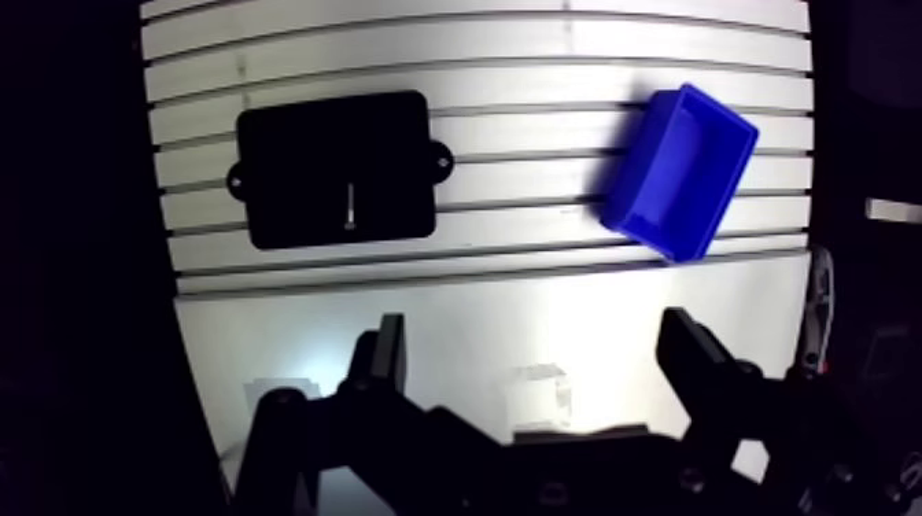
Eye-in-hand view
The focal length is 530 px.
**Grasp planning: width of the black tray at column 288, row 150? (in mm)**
approx. 150 mm

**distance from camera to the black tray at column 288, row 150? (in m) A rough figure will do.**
approx. 0.52 m

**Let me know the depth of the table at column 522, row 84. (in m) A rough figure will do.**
approx. 0.51 m

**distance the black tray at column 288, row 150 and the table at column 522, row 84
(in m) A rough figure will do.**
approx. 0.25 m

